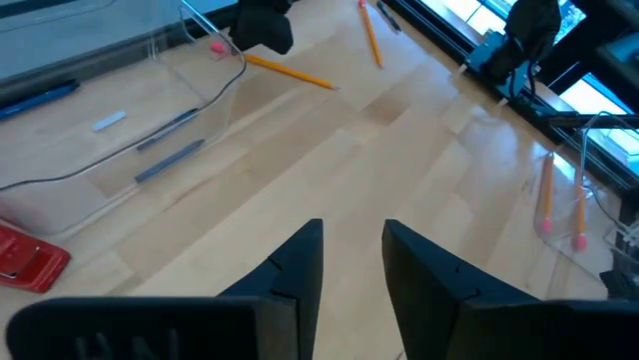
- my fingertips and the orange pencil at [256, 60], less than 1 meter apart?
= Yes
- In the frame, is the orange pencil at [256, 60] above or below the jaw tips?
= Above
